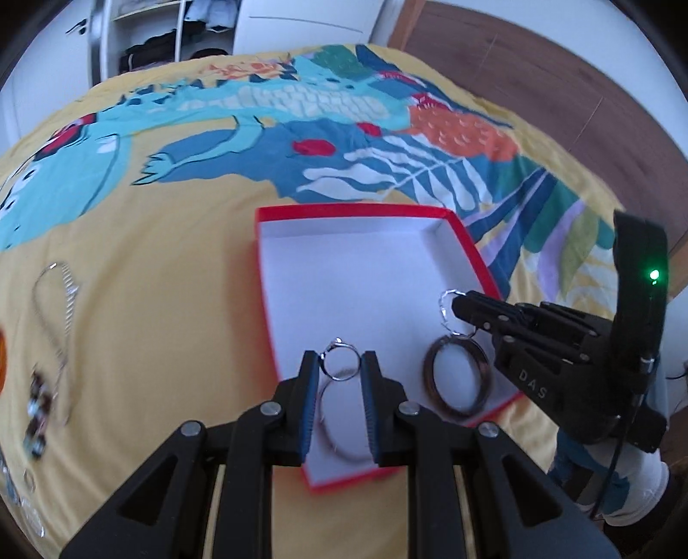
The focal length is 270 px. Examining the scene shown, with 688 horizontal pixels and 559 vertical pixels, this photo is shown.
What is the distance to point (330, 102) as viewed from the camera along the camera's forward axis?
44.7cm

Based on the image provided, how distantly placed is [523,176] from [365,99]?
39.2 centimetres

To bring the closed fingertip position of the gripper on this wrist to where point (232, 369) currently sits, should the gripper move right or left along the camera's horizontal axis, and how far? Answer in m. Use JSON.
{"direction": "left", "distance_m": 0.074}

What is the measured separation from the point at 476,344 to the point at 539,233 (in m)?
0.272

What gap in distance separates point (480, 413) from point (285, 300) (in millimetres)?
194

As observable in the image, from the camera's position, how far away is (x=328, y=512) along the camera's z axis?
12.9 cm

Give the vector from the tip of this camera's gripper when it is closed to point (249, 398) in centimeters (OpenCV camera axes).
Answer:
(-6.1, 3.9, 3.0)

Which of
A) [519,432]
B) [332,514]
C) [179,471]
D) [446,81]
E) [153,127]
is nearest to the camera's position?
[179,471]

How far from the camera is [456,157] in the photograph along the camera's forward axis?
40.9 centimetres

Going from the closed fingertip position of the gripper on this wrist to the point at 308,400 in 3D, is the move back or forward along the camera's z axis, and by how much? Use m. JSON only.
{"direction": "back", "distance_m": 0.047}

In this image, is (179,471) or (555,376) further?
(555,376)

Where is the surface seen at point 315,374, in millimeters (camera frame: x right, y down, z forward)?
(-10, 34, 102)

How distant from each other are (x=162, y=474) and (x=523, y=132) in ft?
2.385

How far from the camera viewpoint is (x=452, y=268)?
263mm

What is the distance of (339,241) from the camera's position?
246 millimetres

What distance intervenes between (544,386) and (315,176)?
0.976ft

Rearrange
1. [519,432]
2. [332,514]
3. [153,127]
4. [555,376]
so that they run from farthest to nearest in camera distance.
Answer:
[153,127] → [519,432] → [332,514] → [555,376]

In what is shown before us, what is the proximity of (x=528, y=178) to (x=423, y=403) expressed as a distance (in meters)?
0.439

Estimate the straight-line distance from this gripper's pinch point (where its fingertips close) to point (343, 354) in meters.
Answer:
0.067

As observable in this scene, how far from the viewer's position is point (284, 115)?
0.375 metres

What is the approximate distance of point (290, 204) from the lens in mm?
254

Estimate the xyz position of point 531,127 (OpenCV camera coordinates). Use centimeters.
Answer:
(48.8, -41.4, 44.3)

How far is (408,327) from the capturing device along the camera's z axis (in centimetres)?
22.1

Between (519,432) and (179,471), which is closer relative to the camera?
(179,471)

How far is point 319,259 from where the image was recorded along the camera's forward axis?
0.232 m

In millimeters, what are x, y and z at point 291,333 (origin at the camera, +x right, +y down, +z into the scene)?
(-37, 32, 194)

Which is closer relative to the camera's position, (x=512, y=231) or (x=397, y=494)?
(x=397, y=494)
